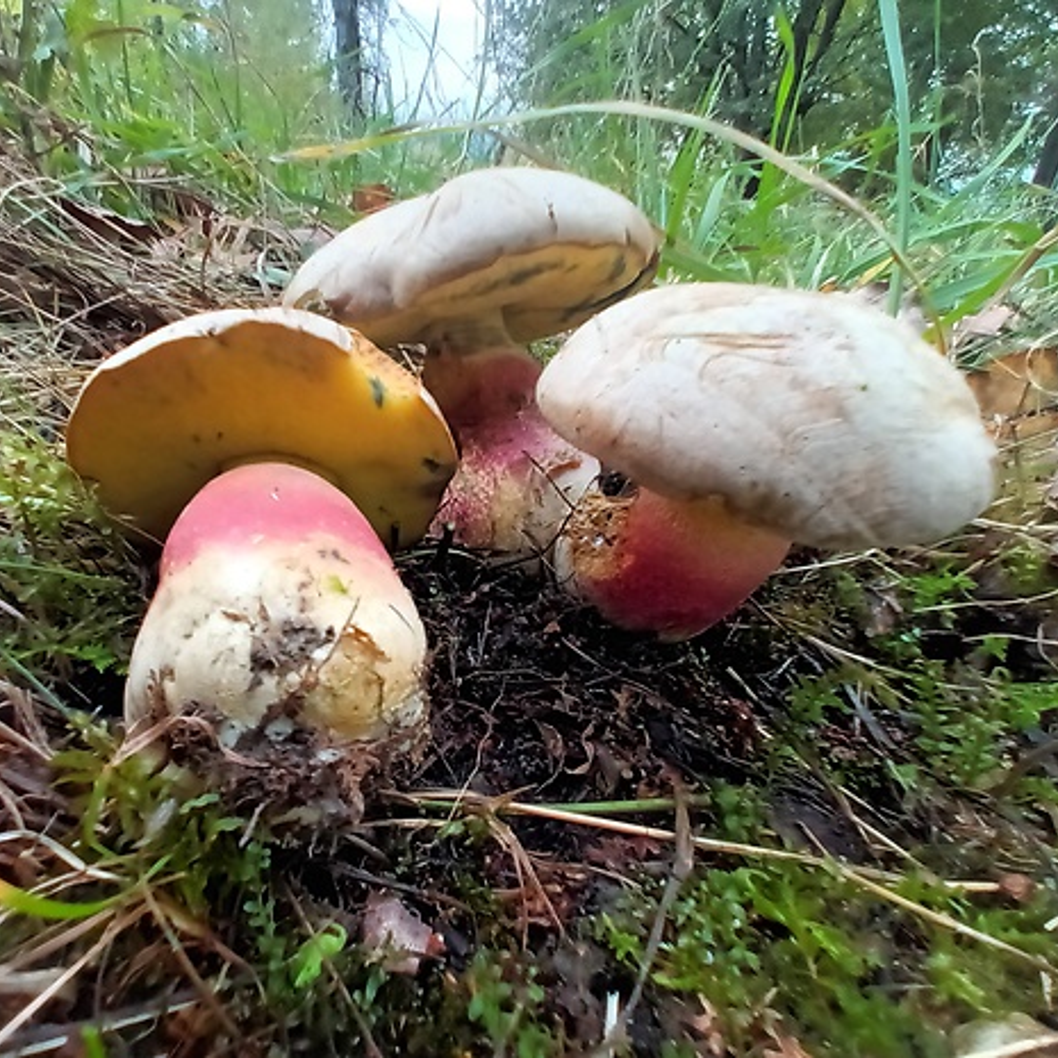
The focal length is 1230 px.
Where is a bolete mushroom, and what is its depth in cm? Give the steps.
Position in the image: (271, 542)
Opposite edges: (235, 310), (317, 815)
Apparent size = √((317 − 235)² + (815 − 310)²) = 512 px
Real size ≈ 12.8 cm
Distance = focal length × real size ÷ apparent size = 1230 × 12.8 ÷ 512 = 30.8 cm
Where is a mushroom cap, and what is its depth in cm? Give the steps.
Position in the image: (779, 412)
Opposite edges: (556, 358), (993, 467)
Apparent size = √((993 − 556)² + (467 − 358)²) = 450 px
Real size ≈ 10.4 cm
Distance = focal length × real size ÷ apparent size = 1230 × 10.4 ÷ 450 = 28.4 cm
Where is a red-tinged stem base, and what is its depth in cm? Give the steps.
Position in the image: (280, 642)
Opposite edges: (249, 469), (312, 815)
Apparent size = √((312 − 249)² + (815 − 469)²) = 352 px
Real size ≈ 8.3 cm
Distance = focal length × real size ÷ apparent size = 1230 × 8.3 ÷ 352 = 29.0 cm
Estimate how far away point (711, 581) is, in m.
0.343
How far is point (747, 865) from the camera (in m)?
0.301
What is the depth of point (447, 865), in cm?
28.8
